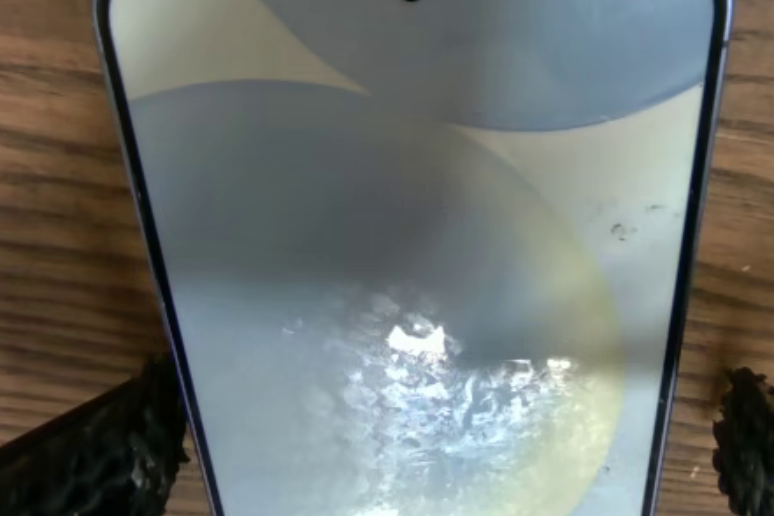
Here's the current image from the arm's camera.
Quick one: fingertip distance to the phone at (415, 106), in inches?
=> 2.0 in
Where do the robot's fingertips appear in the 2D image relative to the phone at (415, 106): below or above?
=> below
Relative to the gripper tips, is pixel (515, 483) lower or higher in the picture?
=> lower
